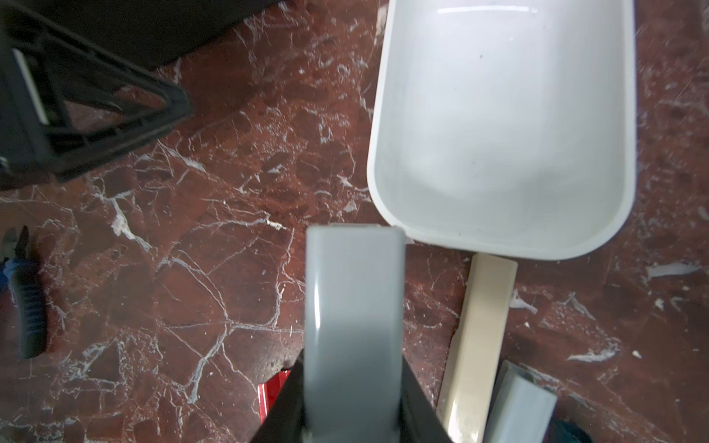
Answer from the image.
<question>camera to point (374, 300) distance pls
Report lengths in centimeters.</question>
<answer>It's 6.5 cm away.</answer>
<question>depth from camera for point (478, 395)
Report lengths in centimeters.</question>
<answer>Estimated at 17.6 cm.</answer>
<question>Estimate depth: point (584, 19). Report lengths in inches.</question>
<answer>7.9 in, roughly.</answer>
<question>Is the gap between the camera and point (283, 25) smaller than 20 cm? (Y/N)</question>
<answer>N.</answer>
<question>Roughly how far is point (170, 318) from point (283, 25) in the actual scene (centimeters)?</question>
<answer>That's roughly 34.0 cm.</answer>
